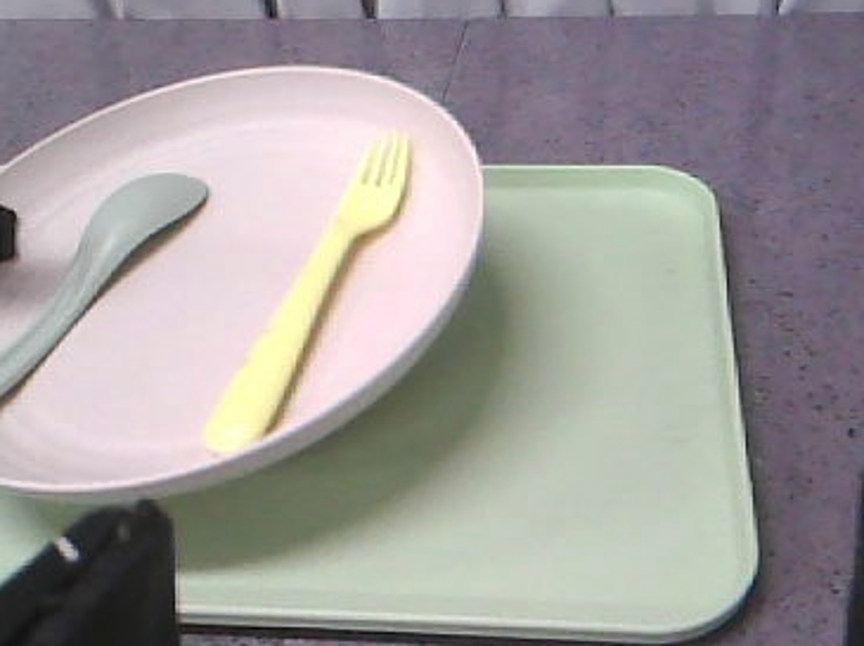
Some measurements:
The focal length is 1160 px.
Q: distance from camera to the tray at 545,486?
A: approx. 15.9 in
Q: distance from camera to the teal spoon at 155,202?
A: approx. 20.4 in
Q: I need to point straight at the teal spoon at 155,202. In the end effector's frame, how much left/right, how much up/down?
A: left by 6.0 in, then down by 3.4 in
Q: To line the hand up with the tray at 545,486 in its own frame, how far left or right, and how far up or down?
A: right by 0.7 in, then down by 5.6 in
